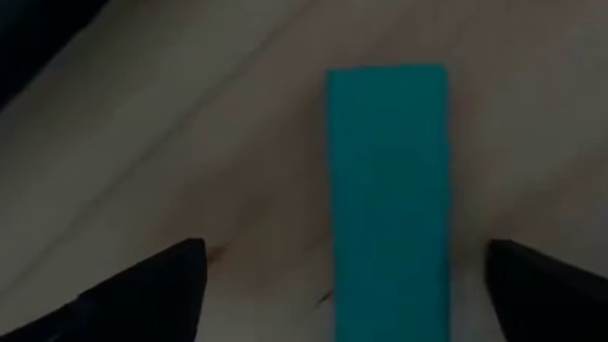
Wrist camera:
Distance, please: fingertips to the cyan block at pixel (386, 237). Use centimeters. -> about 1.2 cm
